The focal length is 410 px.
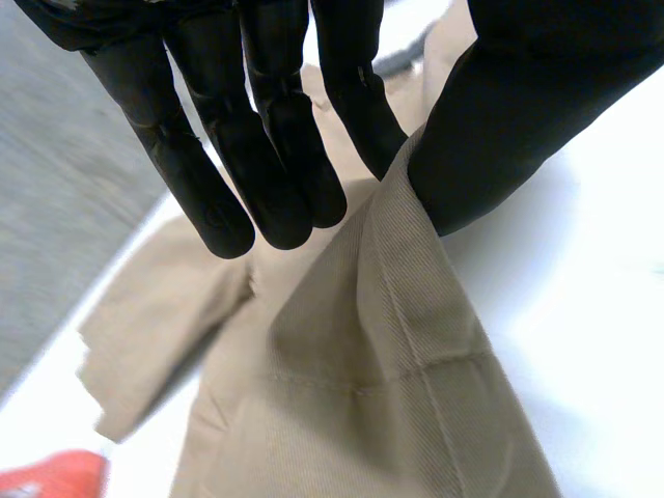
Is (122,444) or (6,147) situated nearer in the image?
(122,444)

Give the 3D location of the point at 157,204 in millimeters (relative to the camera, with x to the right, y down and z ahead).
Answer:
(-292, -79, 675)

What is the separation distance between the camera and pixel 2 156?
1.740 ft

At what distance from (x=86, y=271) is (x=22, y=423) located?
0.222 metres

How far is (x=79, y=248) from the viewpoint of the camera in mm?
598

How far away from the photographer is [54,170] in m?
0.571

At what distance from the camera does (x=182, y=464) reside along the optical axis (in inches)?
10.86

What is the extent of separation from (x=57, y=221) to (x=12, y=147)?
0.355ft

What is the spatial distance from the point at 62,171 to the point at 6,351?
256mm

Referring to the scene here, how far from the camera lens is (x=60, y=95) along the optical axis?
1.875 ft

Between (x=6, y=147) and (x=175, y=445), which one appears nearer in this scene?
(x=175, y=445)

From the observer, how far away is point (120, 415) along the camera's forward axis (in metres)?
0.347

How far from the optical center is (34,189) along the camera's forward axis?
556 millimetres

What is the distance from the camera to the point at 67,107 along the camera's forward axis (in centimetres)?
57.8

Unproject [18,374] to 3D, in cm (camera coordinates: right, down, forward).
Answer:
(-42.9, 16.6, 55.0)

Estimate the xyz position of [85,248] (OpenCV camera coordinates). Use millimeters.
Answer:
(-370, -6, 605)

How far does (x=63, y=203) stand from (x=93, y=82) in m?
0.187

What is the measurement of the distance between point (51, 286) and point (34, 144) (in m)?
0.198

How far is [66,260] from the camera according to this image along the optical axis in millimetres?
588

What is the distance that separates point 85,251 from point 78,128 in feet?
0.594
